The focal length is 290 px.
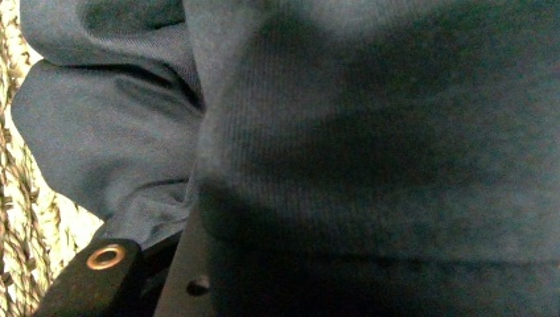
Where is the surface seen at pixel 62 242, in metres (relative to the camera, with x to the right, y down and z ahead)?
(-0.089, 0.035, 0.116)

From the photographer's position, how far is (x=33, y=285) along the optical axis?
0.362ft

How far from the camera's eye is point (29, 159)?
108 mm

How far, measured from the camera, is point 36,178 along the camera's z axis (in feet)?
0.367

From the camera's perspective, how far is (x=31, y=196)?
0.364 ft

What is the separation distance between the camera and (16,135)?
9.8 cm

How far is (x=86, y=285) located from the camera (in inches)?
2.20

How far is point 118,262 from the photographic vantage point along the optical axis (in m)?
0.061

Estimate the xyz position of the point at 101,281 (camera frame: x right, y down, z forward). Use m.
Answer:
(-0.036, 0.025, 0.057)

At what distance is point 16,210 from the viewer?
10.4 centimetres

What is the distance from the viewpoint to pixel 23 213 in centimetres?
10.6
